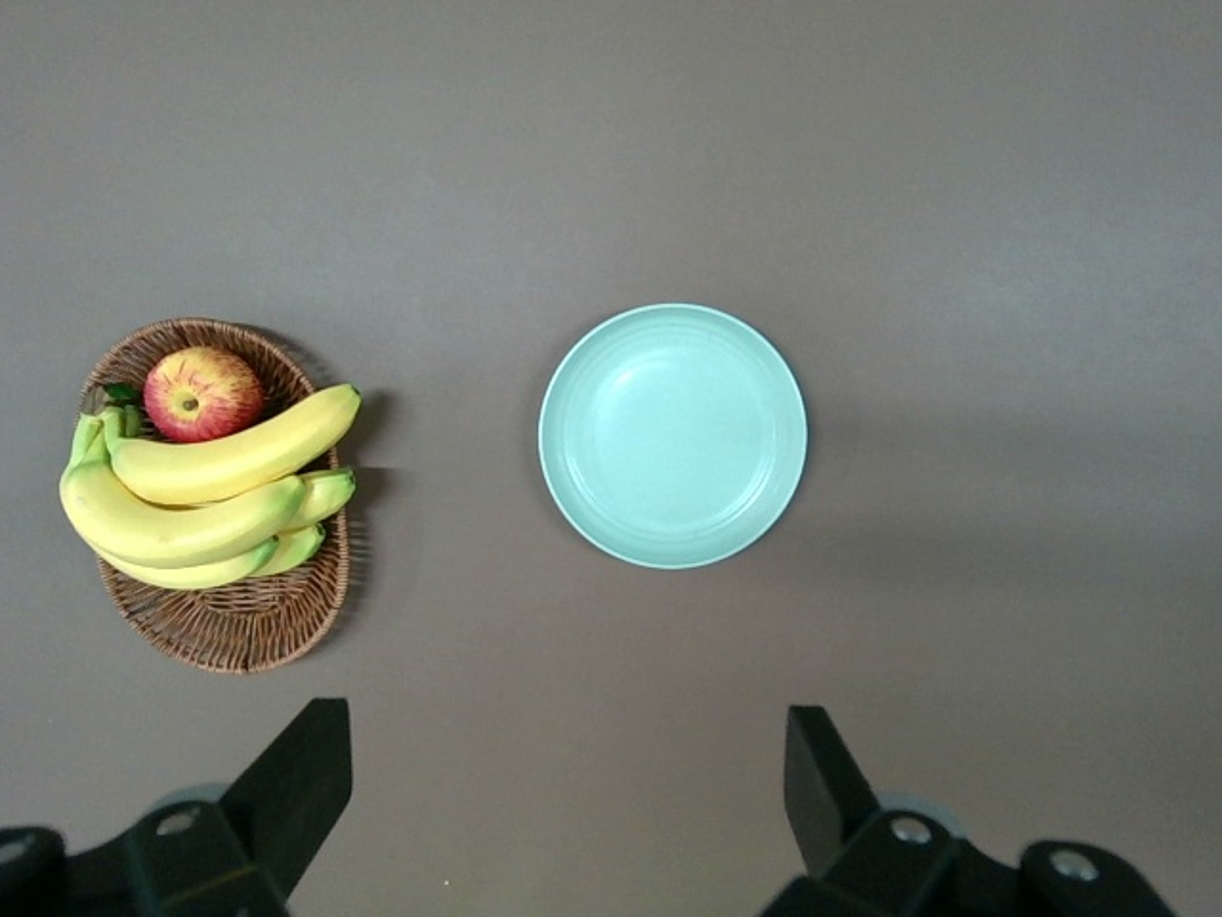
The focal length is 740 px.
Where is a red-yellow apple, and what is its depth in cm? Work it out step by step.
Location: (201, 390)
Edge pixels: (185, 350), (219, 437)
Apparent size = sqrt((219 - 185)^2 + (437 - 350)^2) = 93 px
Real size ≈ 6.5 cm
Depth = focal length * real size / apparent size = 740 * 6.5 / 93 = 51.7 cm
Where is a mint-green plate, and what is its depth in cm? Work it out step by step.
Location: (673, 436)
Edge pixels: (539, 436), (808, 436)
Apparent size = 808 - 539 = 269 px
Real size ≈ 20.0 cm
Depth = focal length * real size / apparent size = 740 * 20.0 / 269 = 55.0 cm
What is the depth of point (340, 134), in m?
0.547
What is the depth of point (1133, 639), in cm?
58.4
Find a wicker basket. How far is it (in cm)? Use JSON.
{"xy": [230, 621], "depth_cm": 60.4}
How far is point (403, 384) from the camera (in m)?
0.577
